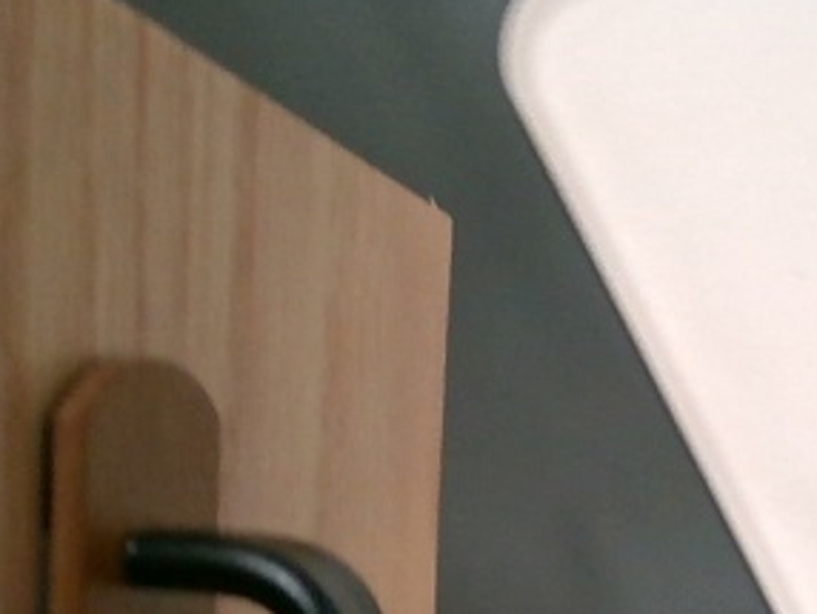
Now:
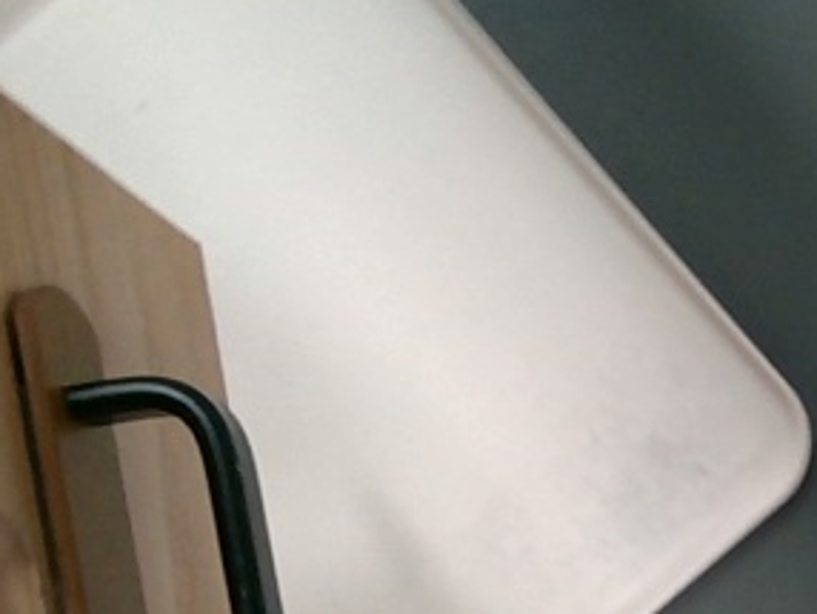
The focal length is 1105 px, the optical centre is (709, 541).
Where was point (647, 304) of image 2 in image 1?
out of view
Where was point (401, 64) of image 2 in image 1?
out of view
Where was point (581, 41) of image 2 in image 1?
out of view
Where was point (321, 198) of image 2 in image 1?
out of view
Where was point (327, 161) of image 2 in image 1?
out of view
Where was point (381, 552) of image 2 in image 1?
out of view
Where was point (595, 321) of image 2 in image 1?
out of view
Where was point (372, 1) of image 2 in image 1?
out of view
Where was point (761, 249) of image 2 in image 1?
out of view
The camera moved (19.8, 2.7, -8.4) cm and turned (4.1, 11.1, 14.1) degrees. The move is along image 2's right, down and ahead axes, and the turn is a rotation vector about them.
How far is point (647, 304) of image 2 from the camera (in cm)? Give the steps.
Same point in image 1: out of view, so can't triangulate
Estimated depth ~ 48.8 cm
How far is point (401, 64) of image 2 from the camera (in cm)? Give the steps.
Same point in image 1: out of view, so can't triangulate
Estimated depth ~ 48.1 cm
